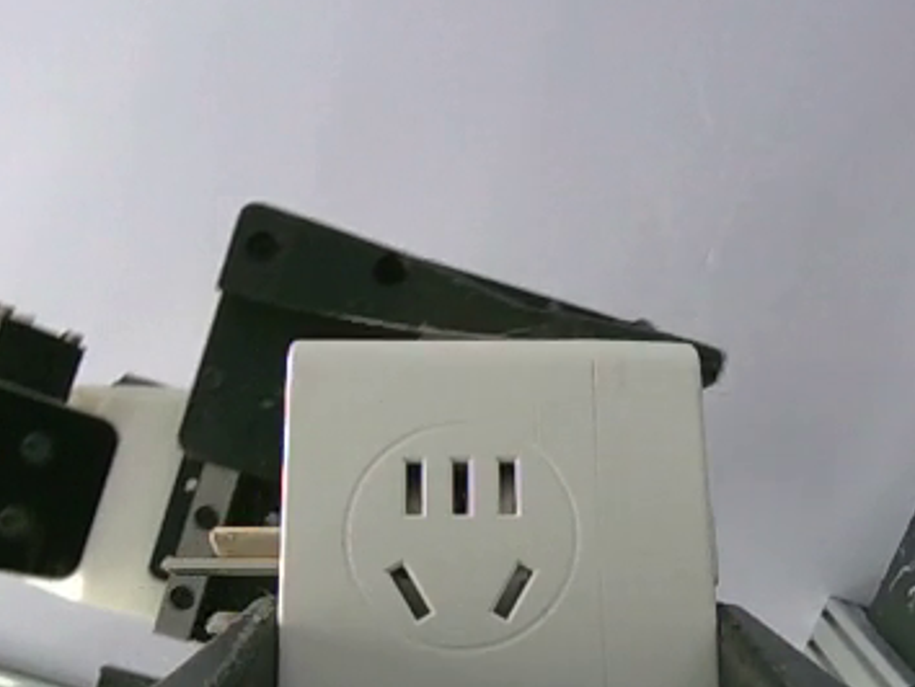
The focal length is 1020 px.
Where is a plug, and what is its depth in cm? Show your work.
Location: (500, 543)
Edge pixels: (281, 555), (715, 551)
Size in pixels = sqrt((715 - 281)^2 + (555 - 551)^2) = 434 px
Physical size: about 5.7 cm
Distance from the camera = focal length * physical size / size in pixels = 1020 * 5.7 / 434 = 13.4 cm
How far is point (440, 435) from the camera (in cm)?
13.7
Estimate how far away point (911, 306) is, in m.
0.812
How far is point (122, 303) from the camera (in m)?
0.806
